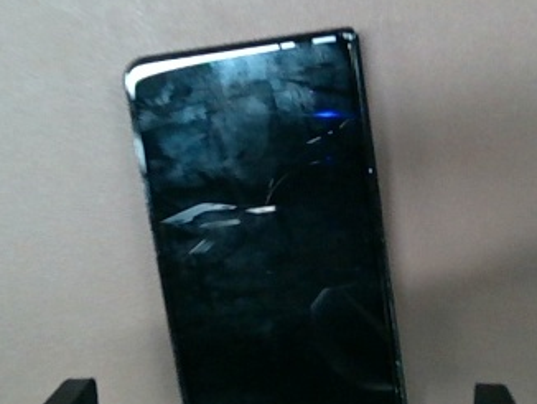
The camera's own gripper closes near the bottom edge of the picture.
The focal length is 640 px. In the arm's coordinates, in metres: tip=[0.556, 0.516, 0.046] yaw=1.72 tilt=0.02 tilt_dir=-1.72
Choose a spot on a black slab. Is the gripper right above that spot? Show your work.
Black slab: pixel (272, 271)
Going straight down, the gripper lands at: (300, 345)
Gap right in the image: about -0.008 m
Gap up in the image: about 0.025 m
Image right, in the arm's axes = (cos(yaw), sin(yaw)) = (cos(1.72), sin(1.72)) = (-0.149, 0.989)
Image up, in the arm's axes = (-sin(yaw), cos(yaw)) = (-0.989, -0.149)
Move = gap right * image right + gap up * image up = -0.008 * (-0.149, 0.989) + 0.025 * (-0.989, -0.149) = (-0.024, -0.012) m
Target = tip + move = (0.556, 0.516) + (-0.024, -0.012) = (0.532, 0.504) m
Distance to move = sqrt((-0.024)^2 + (-0.012)^2) = 0.027 m
Lined up (within 0.02 m)? 0.027 >= 0.02, so no
